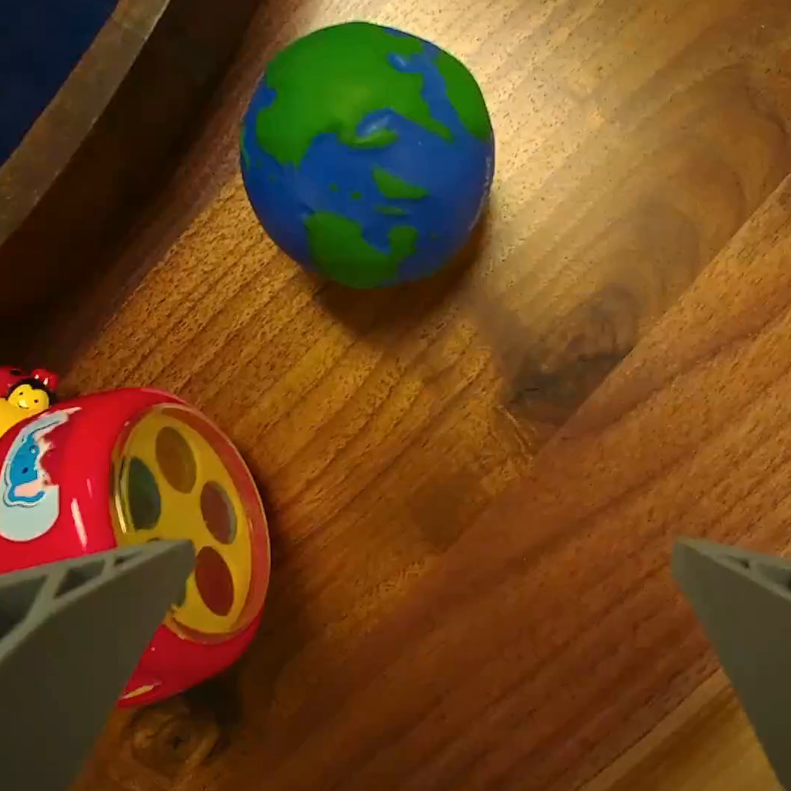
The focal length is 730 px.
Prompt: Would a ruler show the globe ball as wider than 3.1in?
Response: no

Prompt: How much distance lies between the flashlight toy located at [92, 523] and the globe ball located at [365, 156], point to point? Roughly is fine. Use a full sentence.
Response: distance from the flashlight toy to the globe ball is roughly 4in

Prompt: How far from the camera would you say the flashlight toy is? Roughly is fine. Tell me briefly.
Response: The flashlight toy is at a depth of 6in.

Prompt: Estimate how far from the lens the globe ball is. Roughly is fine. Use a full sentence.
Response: The distance between the lens and the globe ball is 6in.

